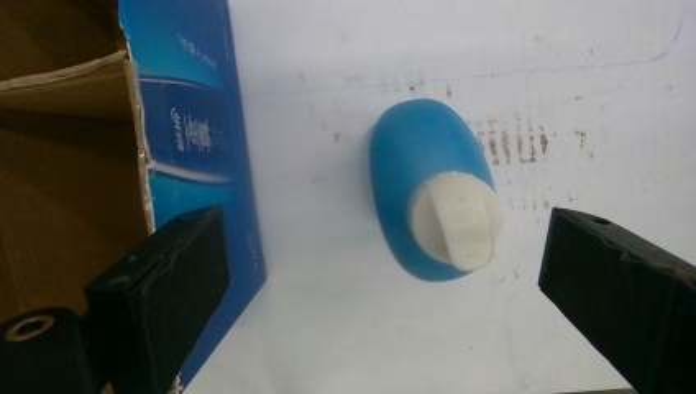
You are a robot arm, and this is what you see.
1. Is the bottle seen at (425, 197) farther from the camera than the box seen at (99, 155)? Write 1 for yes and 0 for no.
0
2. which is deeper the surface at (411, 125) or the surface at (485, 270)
Looks like the surface at (485, 270).
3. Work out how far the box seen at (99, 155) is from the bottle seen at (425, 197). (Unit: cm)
24.6 cm or so.
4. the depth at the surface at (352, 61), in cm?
Looks like 30.2 cm.
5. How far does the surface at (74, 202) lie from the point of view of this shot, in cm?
That's 22.7 cm.
